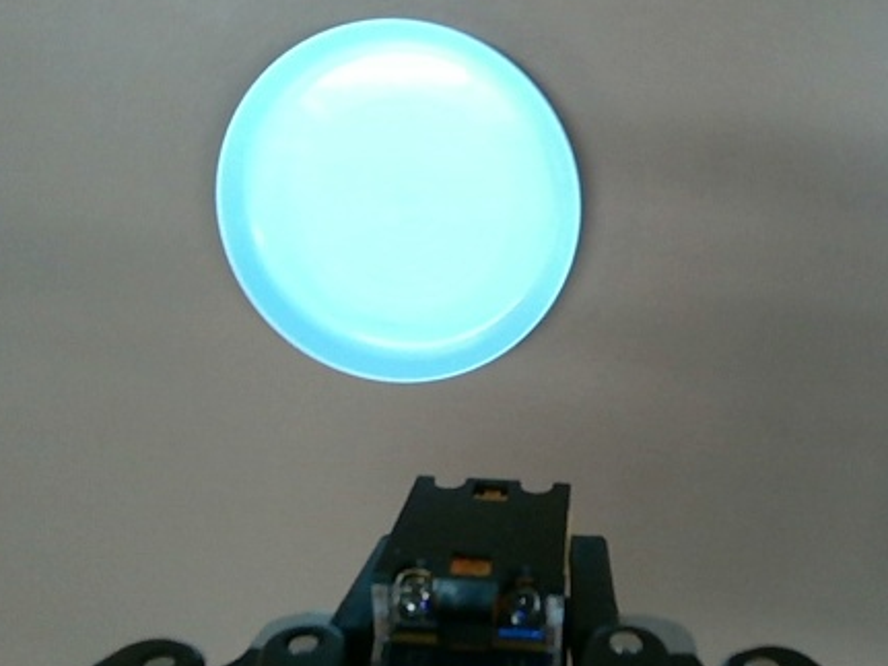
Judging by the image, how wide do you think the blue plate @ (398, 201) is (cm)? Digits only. 18.9
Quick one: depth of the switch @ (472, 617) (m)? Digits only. 0.119
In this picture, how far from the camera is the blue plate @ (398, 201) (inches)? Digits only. 16.6
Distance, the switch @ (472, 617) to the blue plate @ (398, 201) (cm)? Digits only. 32.5
